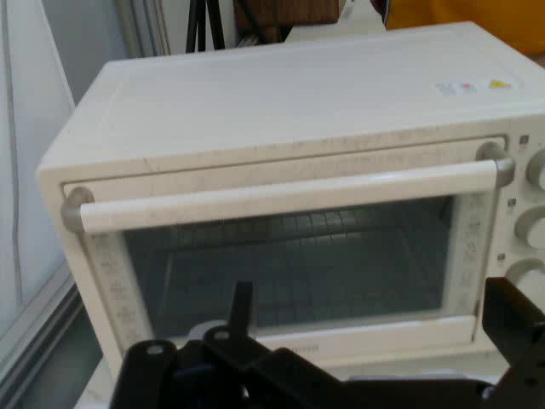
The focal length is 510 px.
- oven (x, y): x=289, y=111
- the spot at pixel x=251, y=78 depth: 23.8 inches.
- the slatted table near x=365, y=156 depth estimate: No slatted table visible.
